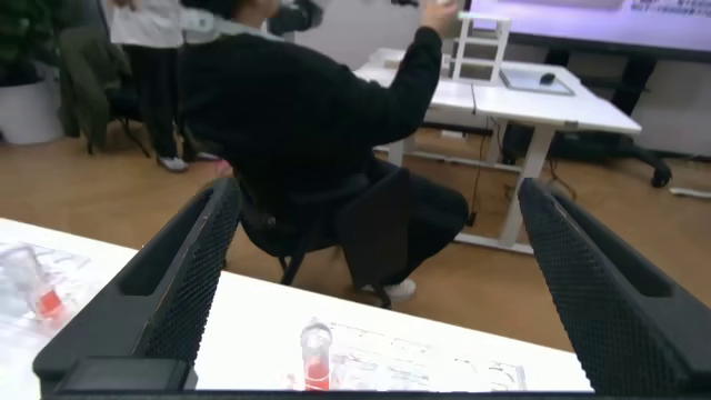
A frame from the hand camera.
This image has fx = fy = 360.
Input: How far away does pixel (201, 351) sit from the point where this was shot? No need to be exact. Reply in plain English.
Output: From where the picture was taken, pixel (201, 351) is about 0.5 meters away.
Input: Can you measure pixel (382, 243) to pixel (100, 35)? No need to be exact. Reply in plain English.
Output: The distance separating pixel (382, 243) and pixel (100, 35) is roughly 2.5 meters.
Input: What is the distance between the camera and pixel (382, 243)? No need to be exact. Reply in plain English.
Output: As far as I can tell, pixel (382, 243) is 1.1 meters from the camera.
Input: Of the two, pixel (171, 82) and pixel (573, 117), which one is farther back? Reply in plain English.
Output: Of pixel (171, 82) and pixel (573, 117), the more distant from the viewpoint is pixel (171, 82).
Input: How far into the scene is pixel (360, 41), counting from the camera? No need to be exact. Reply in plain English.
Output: The z-distance from the camera to pixel (360, 41) is 3.0 meters.
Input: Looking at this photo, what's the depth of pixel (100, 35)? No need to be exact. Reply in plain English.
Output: The estimated depth of pixel (100, 35) from the camera is 2.4 meters.
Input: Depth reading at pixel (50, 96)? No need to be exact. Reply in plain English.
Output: Pixel (50, 96) appears at a camera distance of 2.6 meters.
